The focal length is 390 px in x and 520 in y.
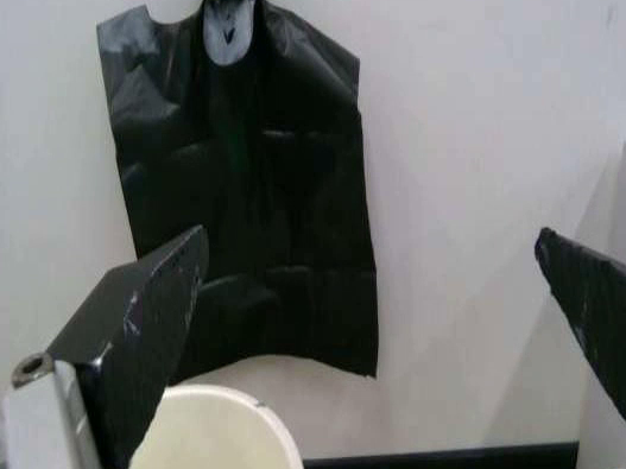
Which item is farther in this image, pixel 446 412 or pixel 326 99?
pixel 446 412

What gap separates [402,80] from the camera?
0.47m

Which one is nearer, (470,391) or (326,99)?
(326,99)

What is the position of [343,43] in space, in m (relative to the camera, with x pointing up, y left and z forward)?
(0.175, -0.037, 0.465)

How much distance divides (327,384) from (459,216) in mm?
264

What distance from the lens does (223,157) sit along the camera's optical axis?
18.21 inches

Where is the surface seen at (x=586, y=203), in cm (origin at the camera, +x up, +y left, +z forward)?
(3.1, -36.8, 49.9)

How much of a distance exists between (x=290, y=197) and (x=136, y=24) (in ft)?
0.72

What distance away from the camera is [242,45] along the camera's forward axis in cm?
42.5

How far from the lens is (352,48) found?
0.47 metres

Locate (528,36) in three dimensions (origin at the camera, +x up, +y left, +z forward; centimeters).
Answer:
(18.2, -26.2, 45.5)

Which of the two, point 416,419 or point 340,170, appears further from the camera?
point 416,419

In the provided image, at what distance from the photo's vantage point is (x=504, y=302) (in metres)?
0.54

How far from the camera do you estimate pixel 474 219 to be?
0.51m

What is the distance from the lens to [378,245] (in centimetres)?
52.3

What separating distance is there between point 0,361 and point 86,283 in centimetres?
17.6

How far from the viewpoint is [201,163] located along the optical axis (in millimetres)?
463

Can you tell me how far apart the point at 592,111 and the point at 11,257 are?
31.26 inches

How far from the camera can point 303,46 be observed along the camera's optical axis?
0.42 metres

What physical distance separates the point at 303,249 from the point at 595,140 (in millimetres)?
393

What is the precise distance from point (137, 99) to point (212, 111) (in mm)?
79
